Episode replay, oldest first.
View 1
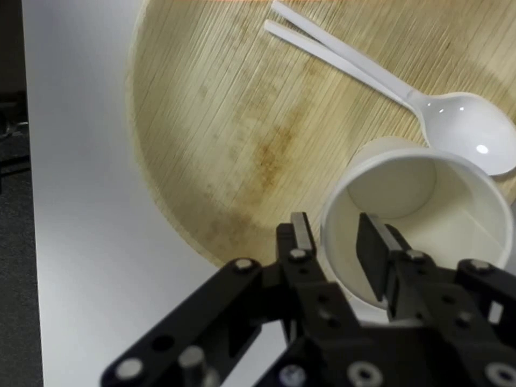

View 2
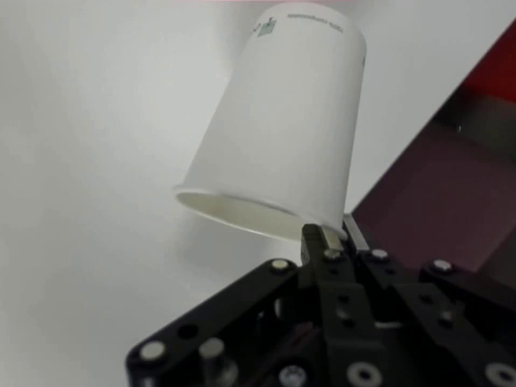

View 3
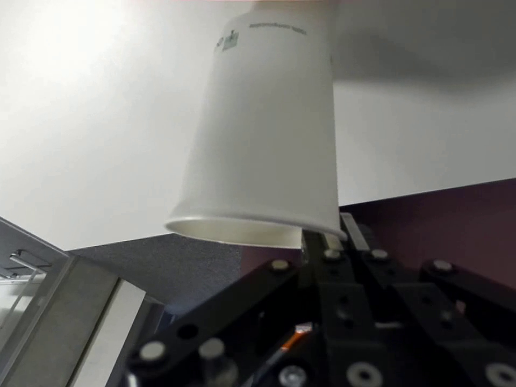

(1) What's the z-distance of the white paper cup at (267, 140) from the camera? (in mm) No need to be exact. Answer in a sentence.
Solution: The white paper cup at (267, 140) appears at a camera distance of 134 millimetres.
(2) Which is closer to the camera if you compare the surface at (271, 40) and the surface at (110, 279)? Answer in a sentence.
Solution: Between the surface at (271, 40) and the surface at (110, 279), the one closer to the camera is the surface at (271, 40).
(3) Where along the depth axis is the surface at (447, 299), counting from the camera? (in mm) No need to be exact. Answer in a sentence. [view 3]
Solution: Along the camera's viewing axis, the surface at (447, 299) is 95 millimetres out.
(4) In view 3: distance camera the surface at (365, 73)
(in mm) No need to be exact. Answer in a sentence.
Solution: In camera coordinates, the surface at (365, 73) has a depth of 185 millimetres.
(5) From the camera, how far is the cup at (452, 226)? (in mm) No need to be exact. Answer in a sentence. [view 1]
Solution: The camera sees the cup at (452, 226) at a depth of 209 millimetres.
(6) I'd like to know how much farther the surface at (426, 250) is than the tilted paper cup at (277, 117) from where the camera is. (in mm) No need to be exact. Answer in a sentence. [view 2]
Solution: From the viewpoint, the surface at (426, 250) is farther than the tilted paper cup at (277, 117) by approximately 279 millimetres.
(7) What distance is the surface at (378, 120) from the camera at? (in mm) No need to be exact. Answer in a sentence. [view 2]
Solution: The surface at (378, 120) has a depth from the camera of 288 millimetres.
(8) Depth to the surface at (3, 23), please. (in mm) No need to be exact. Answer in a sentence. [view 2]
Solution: The scene depth at the surface at (3, 23) is 165 millimetres.
